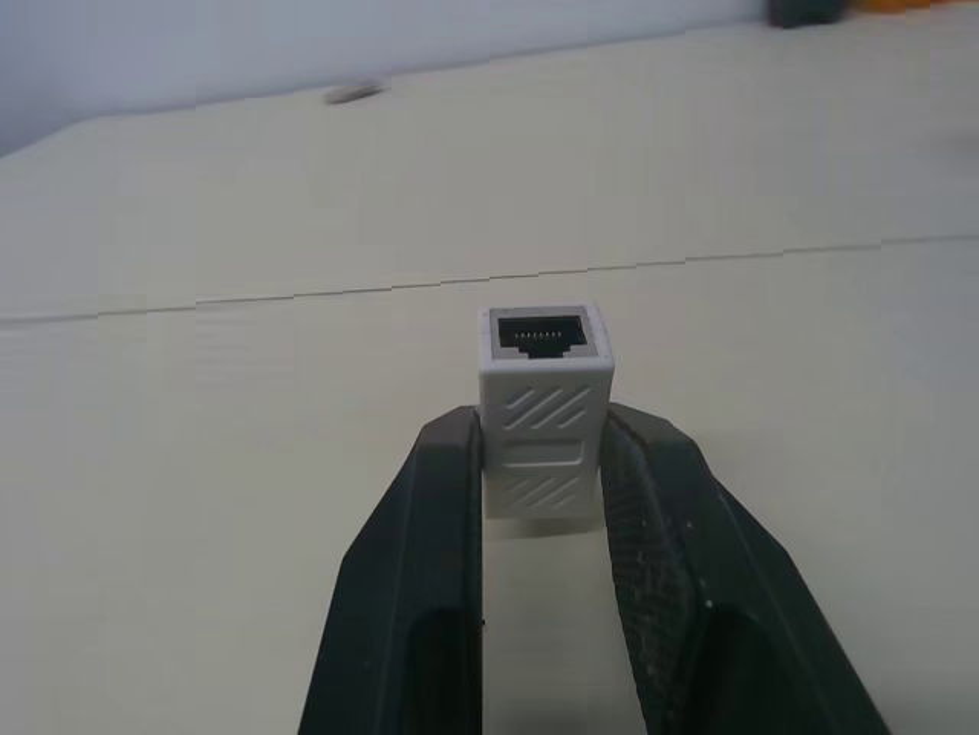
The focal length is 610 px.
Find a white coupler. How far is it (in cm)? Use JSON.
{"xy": [539, 401], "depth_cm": 9.2}
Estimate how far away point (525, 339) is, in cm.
9.5
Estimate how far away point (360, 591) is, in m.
0.062
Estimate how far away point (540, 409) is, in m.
0.093
